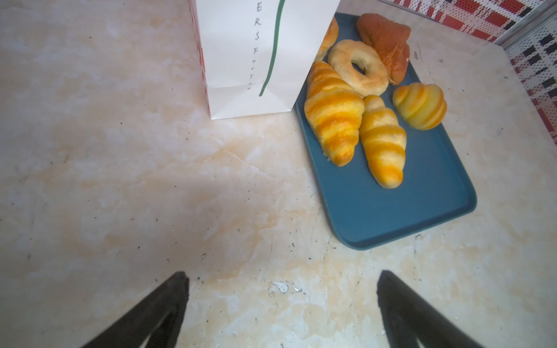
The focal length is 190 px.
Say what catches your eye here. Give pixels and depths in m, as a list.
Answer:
- toy bread (332, 115): 0.243 m
- blue tray (392, 216): 0.266 m
- upright white flower-printed paper bag (241, 60): 0.174 m

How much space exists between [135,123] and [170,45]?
0.387 feet

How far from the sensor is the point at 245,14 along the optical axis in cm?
14.1

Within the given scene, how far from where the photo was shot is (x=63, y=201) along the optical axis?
176 mm

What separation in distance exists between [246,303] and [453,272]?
0.918 feet

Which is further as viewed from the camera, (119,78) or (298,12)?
(119,78)

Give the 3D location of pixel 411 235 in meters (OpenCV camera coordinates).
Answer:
(0.177, 0.082, 0.269)

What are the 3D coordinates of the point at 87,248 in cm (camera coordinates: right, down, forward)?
(-17.1, 6.2, 17.0)

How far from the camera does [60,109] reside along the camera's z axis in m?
0.200

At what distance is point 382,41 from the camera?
13.27 inches

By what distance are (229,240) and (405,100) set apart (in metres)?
0.330

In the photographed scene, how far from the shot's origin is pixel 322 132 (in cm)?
25.1

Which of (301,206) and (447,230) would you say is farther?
(447,230)

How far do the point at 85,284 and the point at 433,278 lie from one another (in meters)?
0.376

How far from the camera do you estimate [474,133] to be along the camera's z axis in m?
0.391

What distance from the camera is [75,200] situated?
179 millimetres

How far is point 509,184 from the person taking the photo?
367 millimetres
